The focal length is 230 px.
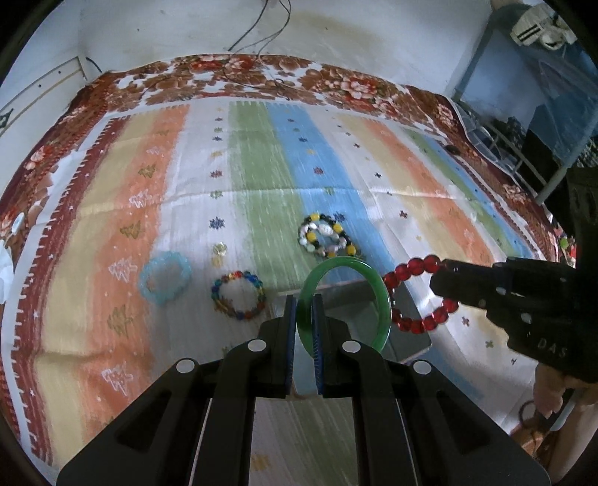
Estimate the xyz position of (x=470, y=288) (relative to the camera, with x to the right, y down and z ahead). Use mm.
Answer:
(102, 25, 111)

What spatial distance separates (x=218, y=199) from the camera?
1.095 ft

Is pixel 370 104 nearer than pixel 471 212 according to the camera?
No

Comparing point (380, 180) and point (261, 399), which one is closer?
point (261, 399)

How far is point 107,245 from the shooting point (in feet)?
0.779

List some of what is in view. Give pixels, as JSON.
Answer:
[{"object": "jade-coloured bangle", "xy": [346, 299]}]

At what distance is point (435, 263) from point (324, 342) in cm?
10.0

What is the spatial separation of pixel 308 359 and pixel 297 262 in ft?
0.429

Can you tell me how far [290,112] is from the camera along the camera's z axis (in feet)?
1.921

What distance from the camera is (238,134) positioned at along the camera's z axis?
0.456 metres

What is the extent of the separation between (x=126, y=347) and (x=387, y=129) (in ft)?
2.886

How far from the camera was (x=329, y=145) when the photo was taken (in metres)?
0.504

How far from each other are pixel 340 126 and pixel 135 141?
1.790 ft

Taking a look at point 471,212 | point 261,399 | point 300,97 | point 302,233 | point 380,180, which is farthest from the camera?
point 300,97

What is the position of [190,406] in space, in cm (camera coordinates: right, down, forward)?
(-3.4, 4.8, 5.0)

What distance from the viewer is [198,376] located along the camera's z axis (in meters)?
0.063

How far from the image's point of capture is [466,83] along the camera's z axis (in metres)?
0.906

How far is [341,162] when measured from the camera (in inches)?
18.50
